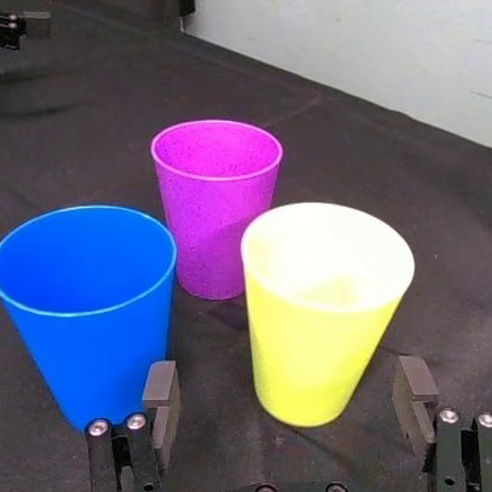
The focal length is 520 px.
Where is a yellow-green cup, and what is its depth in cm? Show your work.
Pixel: (329, 269)
Edge pixels: (322, 204), (343, 409)
Size in the image = √((343 - 322)² + (409 - 204)²) = 206 px
Physical size ≈ 8.8 cm
Distance = focal length × physical size / size in the image = 520 × 8.8 / 206 = 22.2 cm
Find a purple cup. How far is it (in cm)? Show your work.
Pixel: (215, 165)
Edge pixels: (184, 288), (223, 121)
Size in the image = √((223 - 184)² + (288 - 121)²) = 171 px
Physical size ≈ 9.2 cm
Distance = focal length × physical size / size in the image = 520 × 9.2 / 171 = 28.0 cm
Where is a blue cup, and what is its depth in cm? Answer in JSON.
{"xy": [80, 276], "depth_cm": 22.0}
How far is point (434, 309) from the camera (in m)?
0.29
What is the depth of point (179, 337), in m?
0.27
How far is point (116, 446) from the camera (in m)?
0.16
